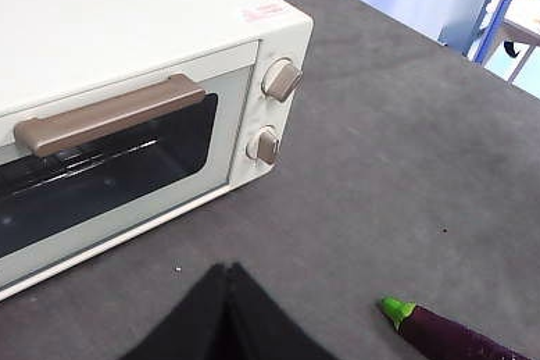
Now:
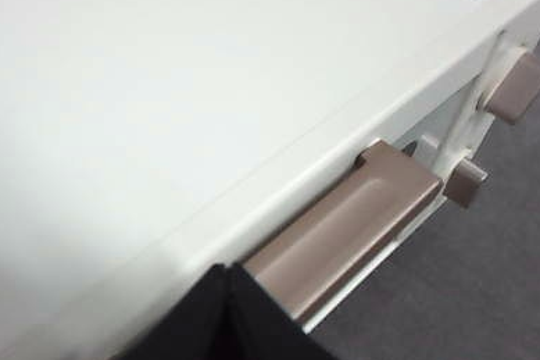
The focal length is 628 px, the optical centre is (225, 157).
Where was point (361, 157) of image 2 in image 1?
[170, 77]
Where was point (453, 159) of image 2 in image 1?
[257, 128]
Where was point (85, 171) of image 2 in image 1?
[33, 55]
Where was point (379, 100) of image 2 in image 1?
[181, 52]
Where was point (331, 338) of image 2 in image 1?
[179, 239]
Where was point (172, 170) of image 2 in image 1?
[73, 60]
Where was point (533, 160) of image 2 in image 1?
[342, 167]
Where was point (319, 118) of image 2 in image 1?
[149, 53]
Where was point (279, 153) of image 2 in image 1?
[125, 62]
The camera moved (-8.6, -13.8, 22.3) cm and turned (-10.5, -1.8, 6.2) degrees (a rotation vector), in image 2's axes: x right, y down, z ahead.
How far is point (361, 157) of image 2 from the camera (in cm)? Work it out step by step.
Same point in image 1: (170, 77)
Lens distortion: small
Corrected for the turn = (170, 77) rotated by (10.5, 1.8, -6.2) degrees = (173, -38)
Shift in y = -38 - 157 = -195 px
Pixels from centre = -38 - 157 = -195 px
Depth = (focal length * move down - pixels from centre * move ahead) / shift = (628 * (-13.8) - (-195) * 22.3) / (-195) = (-8666.4 - (-4348.5)) / (-195) = -4317.9 / (-195) = 22.1 cm
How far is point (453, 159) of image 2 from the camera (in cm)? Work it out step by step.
Same point in image 1: (257, 128)
Lens distortion: small
Corrected for the turn = (257, 128) rotated by (10.5, 1.8, -6.2) degrees = (268, 6)
Shift in x = 268 - 453 = -185 px
Pixels from centre = 268 - 225 = 43 px
Depth = (focal length * move right - pixels from centre * move ahead) / shift = (628 * (-8.6) - 43 * 22.3) / (-185) = (-5400.8 - 958.9) / (-185) = -6359.7 / (-185) = 34.4 cm
